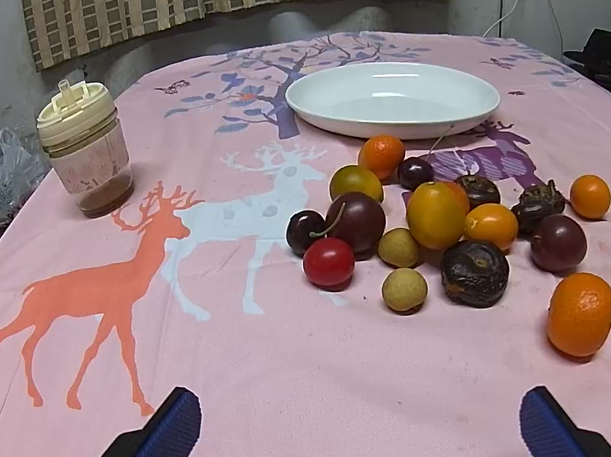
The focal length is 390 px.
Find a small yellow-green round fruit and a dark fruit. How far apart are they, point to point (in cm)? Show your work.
Small yellow-green round fruit: at (405, 291), depth ≈ 21.9 cm
Dark fruit: at (557, 242), depth ≈ 22.8 cm
Offset in the image plane ≈ 10.6 cm
Depth offset = 22.8 - 21.9 = 0.9 cm
Distance = √(offset in the image plane² + depth offset²) = √(10.6² + 0.9²) = 10.6 cm
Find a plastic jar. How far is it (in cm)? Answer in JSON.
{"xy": [80, 127], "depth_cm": 25.6}
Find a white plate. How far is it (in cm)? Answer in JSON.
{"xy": [412, 101], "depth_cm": 46.4}
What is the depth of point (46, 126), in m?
0.240
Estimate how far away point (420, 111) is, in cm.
44.0
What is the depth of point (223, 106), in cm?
48.9
